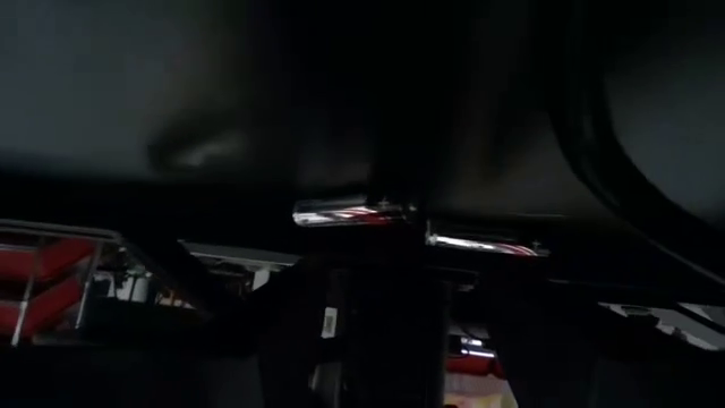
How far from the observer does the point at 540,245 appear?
5.00 inches

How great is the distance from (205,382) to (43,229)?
153mm

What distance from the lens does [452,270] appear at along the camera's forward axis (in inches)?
5.17

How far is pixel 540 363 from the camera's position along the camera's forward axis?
0.242ft

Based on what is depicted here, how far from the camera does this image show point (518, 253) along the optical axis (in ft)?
0.423

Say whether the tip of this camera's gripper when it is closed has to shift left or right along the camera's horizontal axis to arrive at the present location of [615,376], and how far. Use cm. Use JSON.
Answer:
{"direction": "right", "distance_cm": 2.7}

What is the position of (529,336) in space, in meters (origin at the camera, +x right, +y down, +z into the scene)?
(0.035, 0.027, 0.078)

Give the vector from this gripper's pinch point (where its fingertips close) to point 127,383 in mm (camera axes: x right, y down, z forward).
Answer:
(-33, -2, -74)

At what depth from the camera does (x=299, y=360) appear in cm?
7.8

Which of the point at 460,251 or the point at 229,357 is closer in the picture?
the point at 229,357

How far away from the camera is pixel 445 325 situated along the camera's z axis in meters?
0.146

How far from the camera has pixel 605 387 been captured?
0.186 feet

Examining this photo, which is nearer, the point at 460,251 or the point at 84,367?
the point at 84,367

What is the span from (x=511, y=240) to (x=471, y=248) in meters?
0.014

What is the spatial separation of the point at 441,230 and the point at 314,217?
4.3cm

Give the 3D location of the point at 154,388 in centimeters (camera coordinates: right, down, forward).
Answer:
(-2.1, 1.8, 3.5)

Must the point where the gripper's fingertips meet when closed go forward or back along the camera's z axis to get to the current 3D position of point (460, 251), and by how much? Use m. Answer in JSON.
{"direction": "forward", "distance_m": 0.022}

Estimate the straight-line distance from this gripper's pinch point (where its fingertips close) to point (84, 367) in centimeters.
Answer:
8.4

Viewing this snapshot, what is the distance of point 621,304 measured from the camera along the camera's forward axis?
0.440ft

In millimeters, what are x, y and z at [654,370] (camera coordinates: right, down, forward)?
(39, 22, 48)

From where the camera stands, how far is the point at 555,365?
6.9cm

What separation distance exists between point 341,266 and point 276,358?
0.230 feet
